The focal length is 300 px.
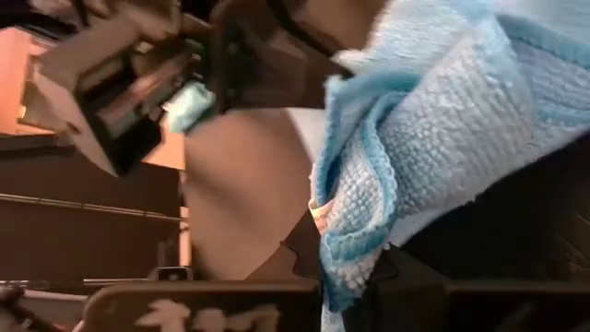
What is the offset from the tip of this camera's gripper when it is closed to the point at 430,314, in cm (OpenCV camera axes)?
(0.7, 0.1, -7.0)

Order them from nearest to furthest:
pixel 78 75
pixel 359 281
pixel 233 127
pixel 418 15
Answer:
pixel 359 281
pixel 78 75
pixel 418 15
pixel 233 127

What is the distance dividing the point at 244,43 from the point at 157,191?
269.8 centimetres

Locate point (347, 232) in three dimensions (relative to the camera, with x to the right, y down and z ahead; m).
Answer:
(0.014, 0.018, 0.082)

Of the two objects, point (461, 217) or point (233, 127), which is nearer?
point (461, 217)

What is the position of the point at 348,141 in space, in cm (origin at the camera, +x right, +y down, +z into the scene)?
(1.6, -0.8, 9.4)

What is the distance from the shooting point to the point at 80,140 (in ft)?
0.41

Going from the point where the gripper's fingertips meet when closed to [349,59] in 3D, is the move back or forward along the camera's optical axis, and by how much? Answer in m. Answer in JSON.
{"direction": "forward", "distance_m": 0.029}

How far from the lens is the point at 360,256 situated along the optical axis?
0.07 metres

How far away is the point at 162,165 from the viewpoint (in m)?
2.72

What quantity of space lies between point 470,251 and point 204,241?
1.027 feet

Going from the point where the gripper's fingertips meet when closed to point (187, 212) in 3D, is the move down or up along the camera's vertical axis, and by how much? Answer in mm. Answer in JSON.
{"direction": "down", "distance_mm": 48}

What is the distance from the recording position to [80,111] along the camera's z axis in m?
0.10

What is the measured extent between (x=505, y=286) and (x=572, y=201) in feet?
0.42

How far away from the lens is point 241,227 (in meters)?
0.32

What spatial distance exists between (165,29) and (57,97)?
0.180 ft

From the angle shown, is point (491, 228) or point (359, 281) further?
point (491, 228)

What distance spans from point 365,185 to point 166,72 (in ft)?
0.34

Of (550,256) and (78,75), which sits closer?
(78,75)

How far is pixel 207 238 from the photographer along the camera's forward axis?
37.4cm

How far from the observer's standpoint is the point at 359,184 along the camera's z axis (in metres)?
0.08

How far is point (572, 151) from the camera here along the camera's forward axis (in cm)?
12.9

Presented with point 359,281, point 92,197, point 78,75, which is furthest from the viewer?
point 92,197

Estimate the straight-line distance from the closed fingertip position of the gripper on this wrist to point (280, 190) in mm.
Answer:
173

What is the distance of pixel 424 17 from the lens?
12.1 cm

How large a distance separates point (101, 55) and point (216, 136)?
31.9cm

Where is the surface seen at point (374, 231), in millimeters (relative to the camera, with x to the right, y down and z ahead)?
(20, 16, 76)
